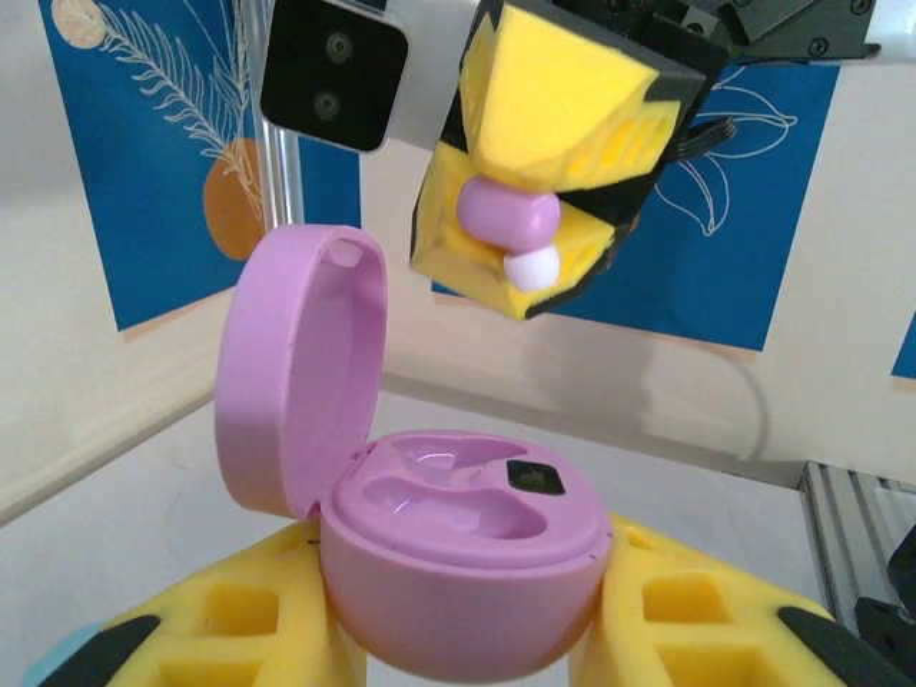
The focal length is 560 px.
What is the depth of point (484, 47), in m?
0.123
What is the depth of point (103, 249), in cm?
59.1
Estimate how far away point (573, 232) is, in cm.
14.7
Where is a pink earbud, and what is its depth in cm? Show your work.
Location: (507, 218)
Edges: (461, 224), (554, 246)
Span in the image = √((554 − 461)² + (246 − 224)²) = 96 px
Physical span ≈ 1.9 cm
Depth = focal length × physical span ÷ span in the image = 560 × 1.9 ÷ 96 = 11.1 cm
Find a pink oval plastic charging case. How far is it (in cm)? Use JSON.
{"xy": [465, 543], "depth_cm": 6.8}
